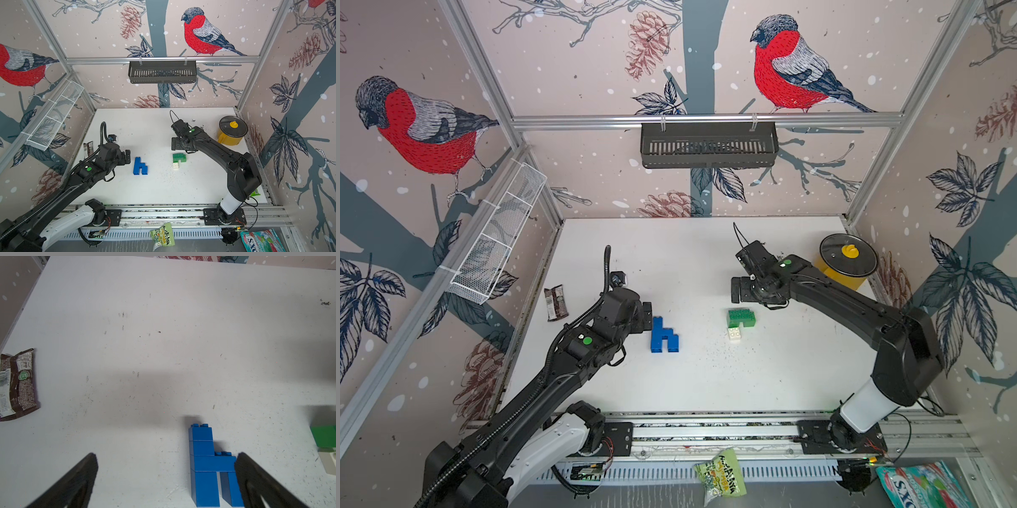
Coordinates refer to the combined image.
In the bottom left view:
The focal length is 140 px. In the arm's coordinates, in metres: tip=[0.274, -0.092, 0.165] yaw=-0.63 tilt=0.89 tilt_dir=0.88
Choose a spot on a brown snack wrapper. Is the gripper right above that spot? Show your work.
Brown snack wrapper: at (18, 385)
Where the gripper would land: (158, 451)
Offset right in the image ≈ -0.251 m
Offset up in the image ≈ 0.102 m
Image right, in the arm's axes = (cos(yaw), sin(yaw)) = (cos(-0.63), sin(-0.63)) = (0.808, -0.589)
Image up, in the arm's axes = (-sin(yaw), cos(yaw)) = (0.589, 0.808)
Move = offset right · image right + offset up · image up = -0.251 · (0.808, -0.589) + 0.102 · (0.589, 0.808) = (-0.143, 0.230) m
Target = tip + move = (0.274, -0.092) + (-0.143, 0.230) = (0.131, 0.138) m
Distance to move = √((-0.143)² + 0.230²) = 0.271 m
Lined up (within 0.02 m)? 0.271 ≥ 0.02, so no
